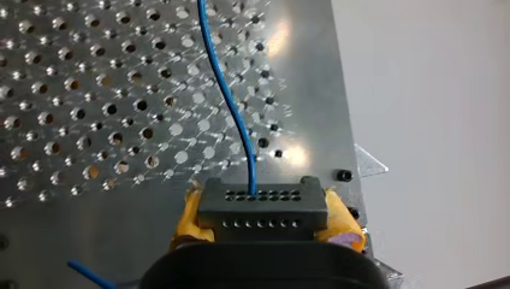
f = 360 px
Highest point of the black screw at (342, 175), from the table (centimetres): 4
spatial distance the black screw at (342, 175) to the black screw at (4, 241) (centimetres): 23
